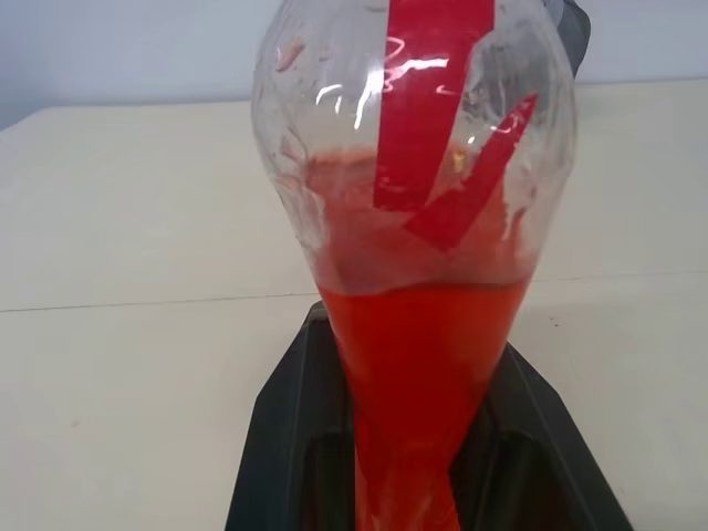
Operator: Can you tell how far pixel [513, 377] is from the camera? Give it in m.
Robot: 0.07 metres
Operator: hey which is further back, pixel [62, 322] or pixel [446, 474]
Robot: pixel [62, 322]
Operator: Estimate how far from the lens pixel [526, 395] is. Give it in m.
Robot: 0.07 metres
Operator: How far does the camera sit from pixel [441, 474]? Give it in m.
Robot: 0.07 metres
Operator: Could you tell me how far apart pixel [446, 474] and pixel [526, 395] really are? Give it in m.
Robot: 0.02 metres
